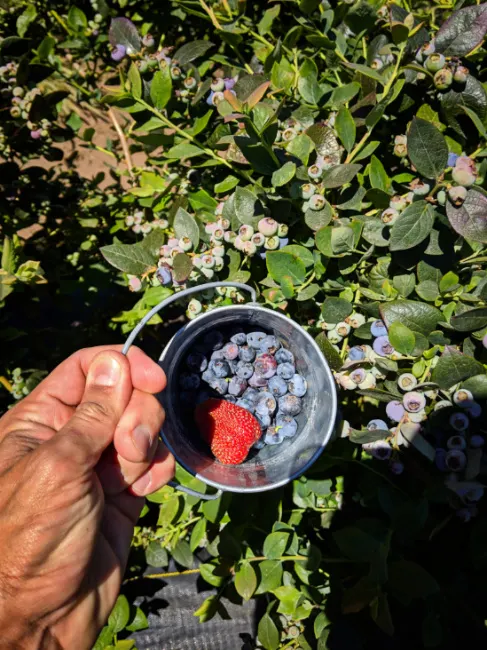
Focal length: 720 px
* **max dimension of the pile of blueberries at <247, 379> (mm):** 75
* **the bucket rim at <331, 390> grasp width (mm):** 103
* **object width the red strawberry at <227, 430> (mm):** 41
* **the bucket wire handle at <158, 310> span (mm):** 113
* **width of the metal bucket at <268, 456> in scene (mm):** 104
